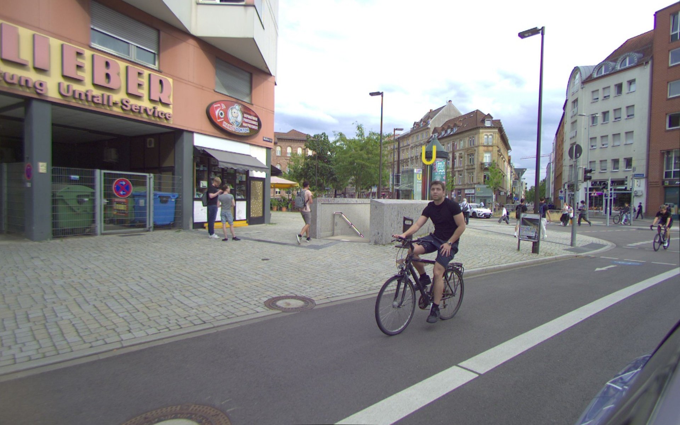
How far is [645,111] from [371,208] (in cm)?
4567

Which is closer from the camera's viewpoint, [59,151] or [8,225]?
[8,225]

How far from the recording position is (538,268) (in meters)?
8.93

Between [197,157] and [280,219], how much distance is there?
6.07 meters

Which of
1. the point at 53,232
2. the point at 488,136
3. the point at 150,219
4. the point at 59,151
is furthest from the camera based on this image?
the point at 488,136

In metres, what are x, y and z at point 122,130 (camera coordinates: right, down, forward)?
(-8.45, -2.96, 13.97)

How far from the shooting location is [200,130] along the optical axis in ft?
44.1

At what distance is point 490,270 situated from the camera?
28.3ft

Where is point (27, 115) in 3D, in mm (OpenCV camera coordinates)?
(-8022, -2335, 9150)

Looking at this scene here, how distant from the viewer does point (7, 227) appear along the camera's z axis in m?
10.0

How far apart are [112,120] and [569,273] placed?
14306mm

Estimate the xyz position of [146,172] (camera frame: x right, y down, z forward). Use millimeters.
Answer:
(-6313, -1159, 11723)

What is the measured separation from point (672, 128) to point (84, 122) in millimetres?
51163

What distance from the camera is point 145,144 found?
1409 centimetres

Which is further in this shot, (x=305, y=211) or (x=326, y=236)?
(x=326, y=236)

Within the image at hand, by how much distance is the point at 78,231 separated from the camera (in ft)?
33.2

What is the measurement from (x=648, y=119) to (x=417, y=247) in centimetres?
4964

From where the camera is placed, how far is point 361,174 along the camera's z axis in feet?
96.1

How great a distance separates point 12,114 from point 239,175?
24.9ft

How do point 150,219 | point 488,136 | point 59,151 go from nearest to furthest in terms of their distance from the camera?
point 150,219
point 59,151
point 488,136

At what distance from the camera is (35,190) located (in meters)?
9.02

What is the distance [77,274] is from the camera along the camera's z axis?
20.0 feet

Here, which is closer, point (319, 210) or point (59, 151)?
point (319, 210)
